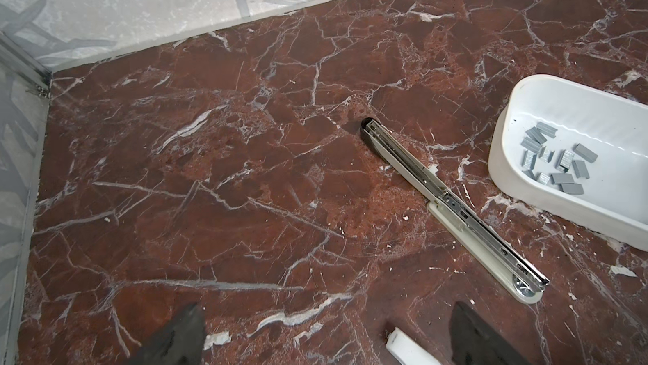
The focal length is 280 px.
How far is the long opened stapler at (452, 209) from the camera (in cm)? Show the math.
True span ≈ 3.7 cm
Opposite edges: (440, 222), (461, 200)
Apparent span = √((461 - 440)² + (222 - 200)²) = 30 px
Distance from the camera = focal length · true span / apparent span = 280 · 3.7 / 30 = 34.5 cm
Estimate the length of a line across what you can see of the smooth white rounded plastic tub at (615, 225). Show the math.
True span ≈ 16.7 cm
Opposite edges: (594, 231), (636, 102)
Apparent span = √((636 - 594)² + (231 - 102)²) = 136 px
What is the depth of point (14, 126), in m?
0.447
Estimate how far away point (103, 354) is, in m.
0.311
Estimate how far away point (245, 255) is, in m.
0.352
